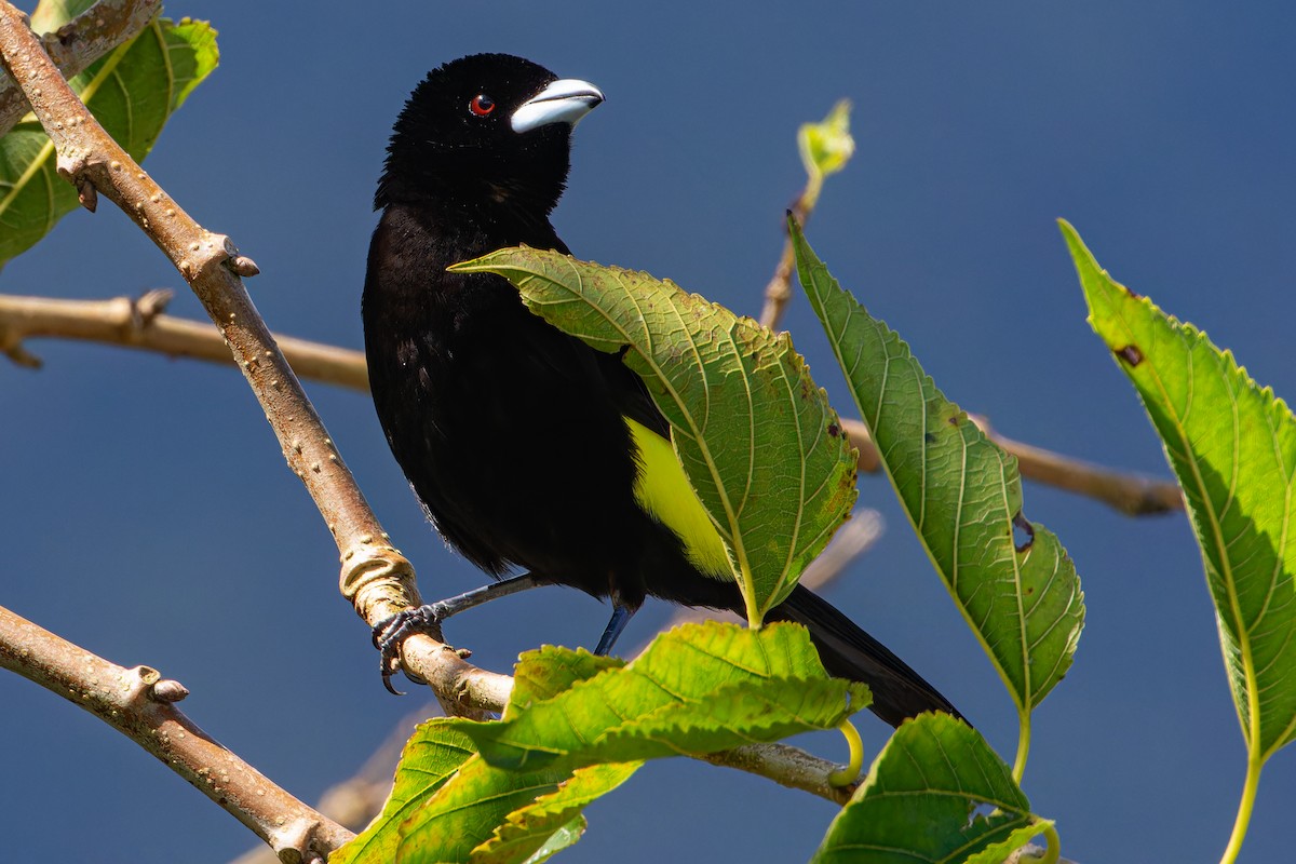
closer to viewer the surface at (x=618, y=691) vs the black bird at (x=539, y=387): surface at (x=618, y=691)
far object the surface at (x=441, y=350) vs the surface at (x=1261, y=500): surface at (x=441, y=350)
the surface at (x=961, y=742) distance from viewpoint (cm): 24.4
the surface at (x=1261, y=500) to the surface at (x=961, y=742) dist (cm): 4.6
